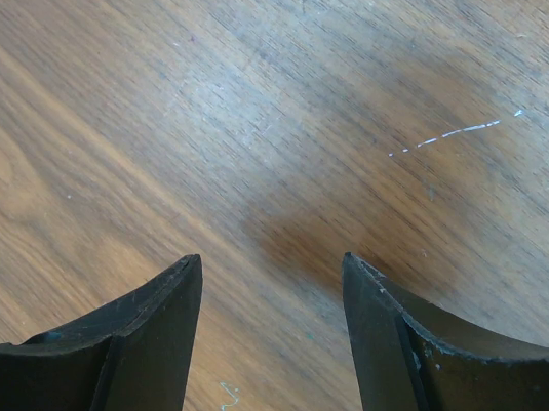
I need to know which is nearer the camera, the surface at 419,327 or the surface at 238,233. the surface at 419,327
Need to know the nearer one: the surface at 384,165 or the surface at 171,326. the surface at 171,326
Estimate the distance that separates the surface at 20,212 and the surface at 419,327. 0.229 m
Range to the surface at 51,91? 0.199 m
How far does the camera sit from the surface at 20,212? 0.227 m
